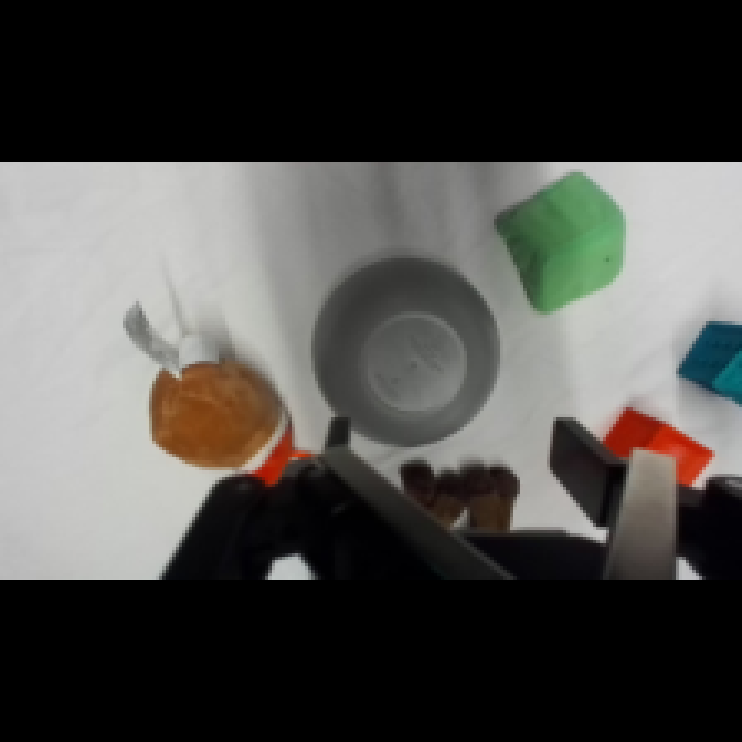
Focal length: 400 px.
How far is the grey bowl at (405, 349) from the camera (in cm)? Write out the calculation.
Actual size ~ 16.2 cm
Opposite edges: (407, 260), (407, 445)
Size in pixels = 445 - 260 = 185 px
Distance = focal length * actual size / size in pixels = 400 * 16.2 / 185 = 35.0 cm
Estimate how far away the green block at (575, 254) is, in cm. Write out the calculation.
Actual size ~ 9.8 cm
Opposite edges: (543, 189), (593, 290)
Size in pixels = sqrt((593 - 543)**2 + (290 - 189)**2) = 113 px
Distance = focal length * actual size / size in pixels = 400 * 9.8 / 113 = 34.7 cm
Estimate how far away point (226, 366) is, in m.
0.324
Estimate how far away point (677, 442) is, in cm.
35.3
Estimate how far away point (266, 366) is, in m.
0.382
